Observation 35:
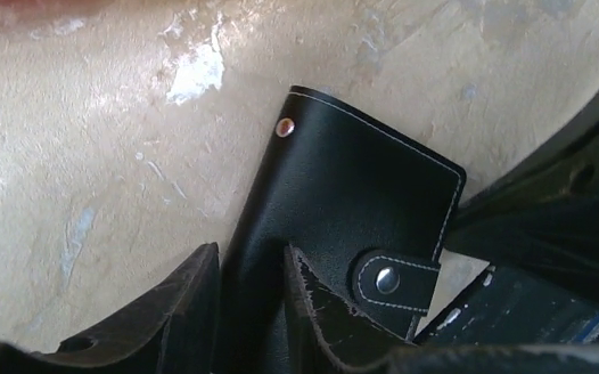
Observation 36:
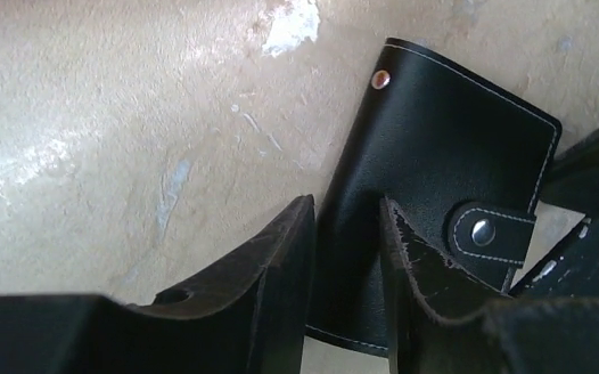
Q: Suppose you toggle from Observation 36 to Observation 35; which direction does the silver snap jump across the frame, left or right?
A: left
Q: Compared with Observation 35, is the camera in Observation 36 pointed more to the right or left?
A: left
